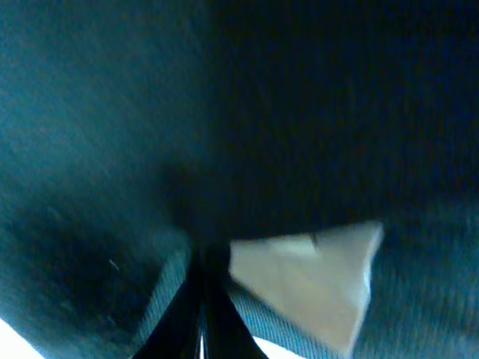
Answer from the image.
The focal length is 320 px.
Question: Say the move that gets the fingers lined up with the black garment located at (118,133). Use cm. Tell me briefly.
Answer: Shift 3.0 centimetres to the left and 3.8 centimetres up.

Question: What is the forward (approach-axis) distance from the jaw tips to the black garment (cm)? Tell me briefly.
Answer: 4.0 centimetres.

